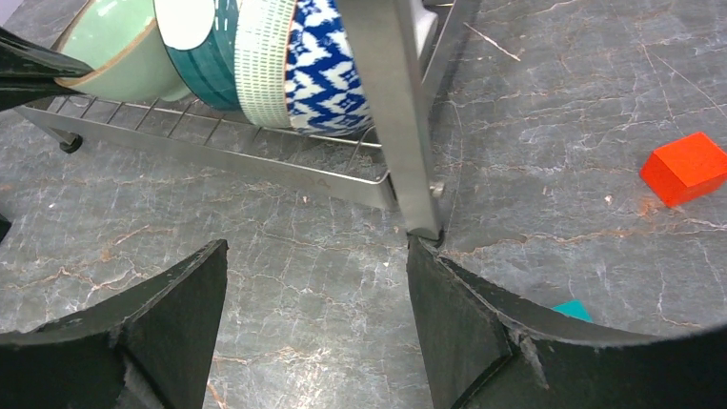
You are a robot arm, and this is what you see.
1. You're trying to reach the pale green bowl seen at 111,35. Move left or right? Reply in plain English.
Aligning the TCP with the pale green bowl seen at 111,35 requires a shift to the left.
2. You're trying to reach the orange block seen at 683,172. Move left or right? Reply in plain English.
Aligning the TCP with the orange block seen at 683,172 requires a shift to the right.
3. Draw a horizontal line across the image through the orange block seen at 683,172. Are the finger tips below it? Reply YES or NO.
YES.
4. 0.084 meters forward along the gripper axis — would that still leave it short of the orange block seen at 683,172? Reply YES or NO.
NO
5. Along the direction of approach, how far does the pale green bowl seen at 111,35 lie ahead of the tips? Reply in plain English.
The remaining forward travel before the fingers are even with the pale green bowl seen at 111,35 is 7.8 inches.
